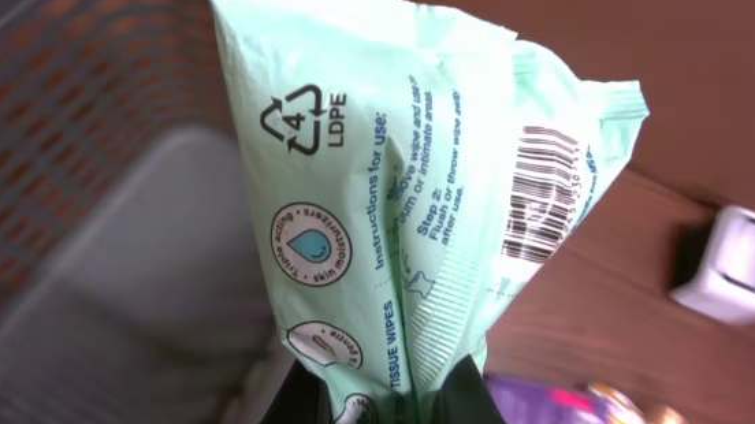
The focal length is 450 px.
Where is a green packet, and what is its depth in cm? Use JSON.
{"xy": [438, 151], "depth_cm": 6.5}
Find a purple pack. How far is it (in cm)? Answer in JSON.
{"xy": [553, 416], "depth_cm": 42.8}
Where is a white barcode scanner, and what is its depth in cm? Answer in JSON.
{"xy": [735, 289], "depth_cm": 53.2}
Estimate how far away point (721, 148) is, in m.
0.560
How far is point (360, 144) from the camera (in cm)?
6.2
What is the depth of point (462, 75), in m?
0.070
